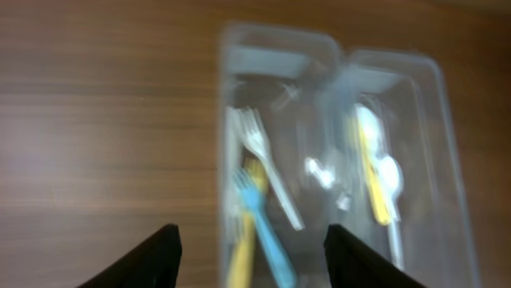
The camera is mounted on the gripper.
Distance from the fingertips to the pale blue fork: 24 centimetres.
